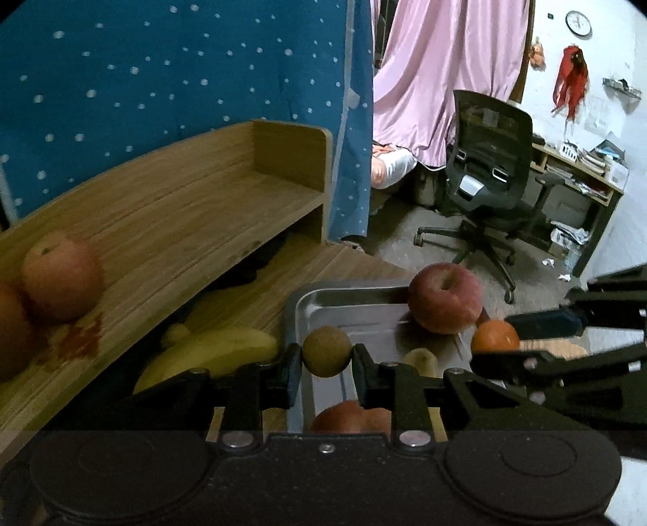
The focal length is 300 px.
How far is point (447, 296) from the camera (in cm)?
23.5
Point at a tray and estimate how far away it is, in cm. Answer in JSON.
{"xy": [371, 311], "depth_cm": 28.5}
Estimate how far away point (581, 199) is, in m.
1.496
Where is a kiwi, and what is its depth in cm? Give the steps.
Location: (326, 346)
Edge pixels: (321, 377), (331, 326)
Size in pixels = sqrt((331 - 321)**2 + (377 - 326)**2) = 52 px
Physical size ~ 2.5 cm
Distance from the camera = focal length * physical size / size in pixels = 300 * 2.5 / 52 = 14.4 cm
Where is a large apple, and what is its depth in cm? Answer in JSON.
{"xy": [445, 294], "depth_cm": 23.6}
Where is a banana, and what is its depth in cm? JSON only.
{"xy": [221, 351], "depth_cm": 20.9}
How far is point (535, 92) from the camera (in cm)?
140.9
